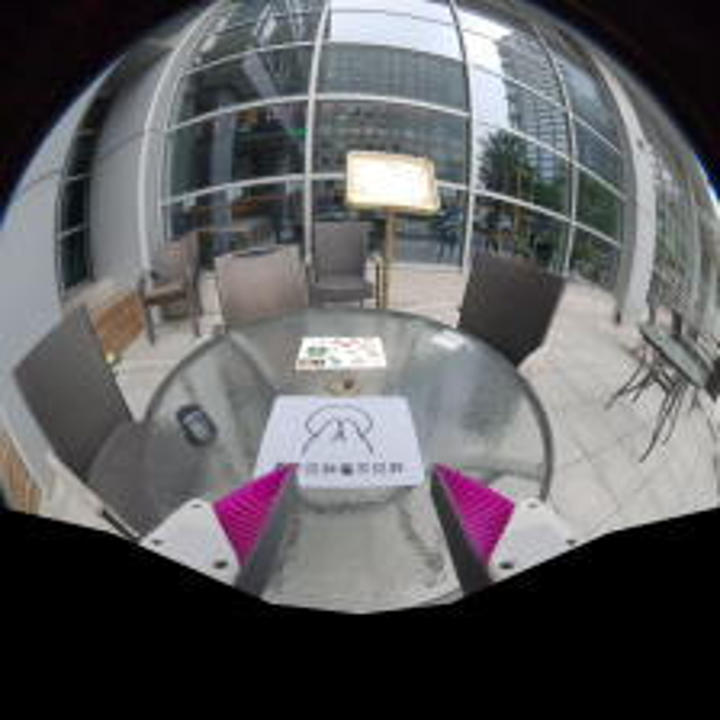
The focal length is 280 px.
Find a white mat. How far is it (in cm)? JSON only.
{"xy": [345, 438], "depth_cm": 47.2}
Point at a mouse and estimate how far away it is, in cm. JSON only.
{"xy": [197, 422], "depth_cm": 44.0}
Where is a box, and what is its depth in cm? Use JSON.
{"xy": [339, 355], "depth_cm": 71.4}
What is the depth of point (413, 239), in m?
3.055
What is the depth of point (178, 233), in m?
2.647
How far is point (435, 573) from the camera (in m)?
0.265
